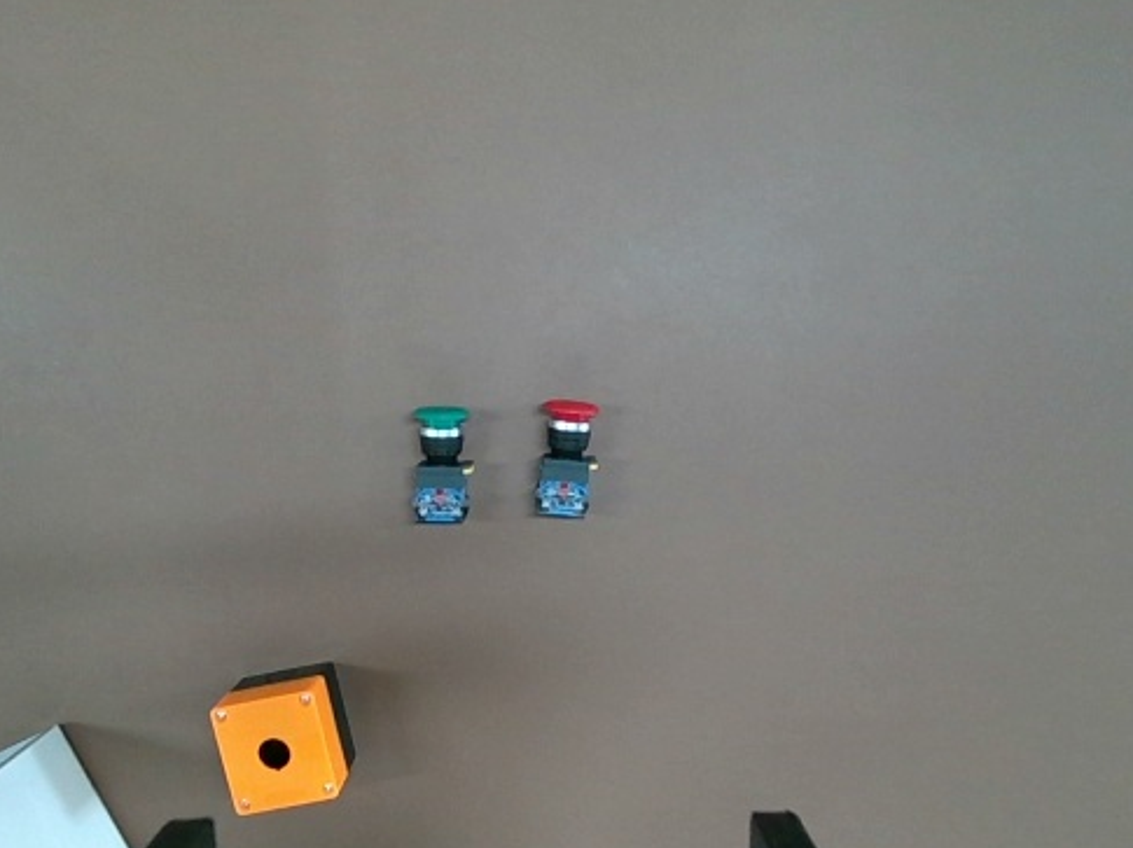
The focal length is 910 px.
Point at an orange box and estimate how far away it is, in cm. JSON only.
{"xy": [283, 730], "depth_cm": 60.7}
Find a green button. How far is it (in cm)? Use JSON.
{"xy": [442, 416], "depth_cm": 61.3}
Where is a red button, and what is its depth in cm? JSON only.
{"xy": [564, 409], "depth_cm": 61.6}
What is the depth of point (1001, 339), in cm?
62.8
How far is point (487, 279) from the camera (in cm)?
62.3
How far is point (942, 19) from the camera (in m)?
0.60
